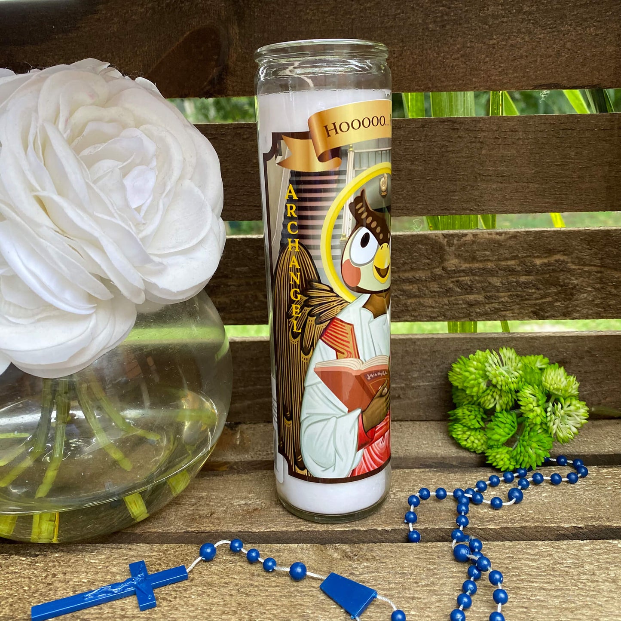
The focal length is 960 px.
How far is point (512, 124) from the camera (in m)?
0.48
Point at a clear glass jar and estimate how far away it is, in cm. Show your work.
Position in the image: (330, 270)
Endpoints: (322, 43), (333, 520)
Size in the image = sqrt((333 - 322)**2 + (520 - 43)**2) = 477 px
Actual size ~ 20.0 cm
Distance from the camera = focal length * actual size / size in the image = 960 * 20.0 / 477 = 40.3 cm
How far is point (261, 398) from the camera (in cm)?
52.4
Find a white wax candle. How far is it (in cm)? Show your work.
Position in the image: (294, 486)
Endpoints: (297, 92), (331, 514)
Size in the image = sqrt((331 - 297)**2 + (514 - 92)**2) = 423 px
Actual size ~ 18.5 cm
Distance from the camera = focal length * actual size / size in the image = 960 * 18.5 / 423 = 42.0 cm
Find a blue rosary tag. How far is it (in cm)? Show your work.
Position in the image: (348, 594)
Endpoints: (323, 581), (369, 604)
Size in the image = sqrt((369 - 323)**2 + (604 - 581)**2) = 51 px
Actual size ~ 2.0 cm
Distance from the camera = focal length * actual size / size in the image = 960 * 2.0 / 51 = 37.6 cm
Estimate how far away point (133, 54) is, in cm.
47.2
